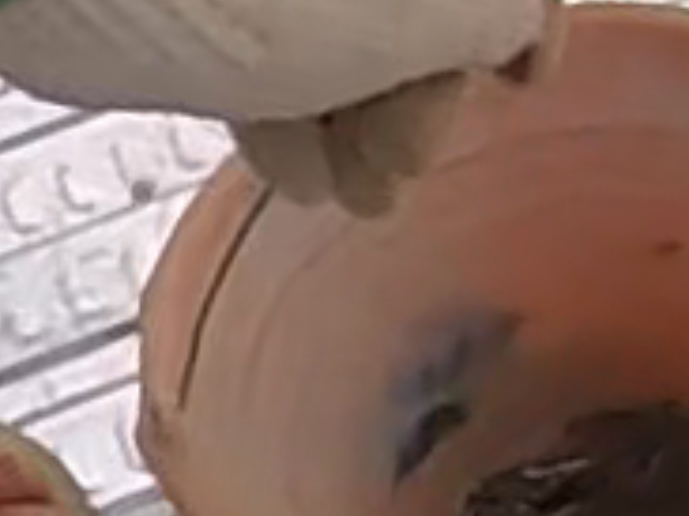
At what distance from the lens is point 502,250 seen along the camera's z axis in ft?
2.713

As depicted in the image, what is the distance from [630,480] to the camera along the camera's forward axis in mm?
850

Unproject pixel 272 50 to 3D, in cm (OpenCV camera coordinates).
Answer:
(-1.4, -4.2, 44.8)

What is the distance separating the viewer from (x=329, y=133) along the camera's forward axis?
1.729 feet

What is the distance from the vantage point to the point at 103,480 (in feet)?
2.834

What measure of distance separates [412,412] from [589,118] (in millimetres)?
132

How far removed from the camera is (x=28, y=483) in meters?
0.817

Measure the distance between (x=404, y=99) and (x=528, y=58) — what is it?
3.5 cm

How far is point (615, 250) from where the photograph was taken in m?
0.827

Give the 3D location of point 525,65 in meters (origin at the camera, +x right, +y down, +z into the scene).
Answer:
(0.044, -0.047, 0.531)

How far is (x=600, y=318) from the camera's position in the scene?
0.832 m

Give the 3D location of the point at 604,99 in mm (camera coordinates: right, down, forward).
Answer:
(95, -58, 792)

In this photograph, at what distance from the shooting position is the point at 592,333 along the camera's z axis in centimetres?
83.4

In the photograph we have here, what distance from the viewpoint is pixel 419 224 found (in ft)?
2.691

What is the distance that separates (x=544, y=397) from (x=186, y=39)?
0.432 m
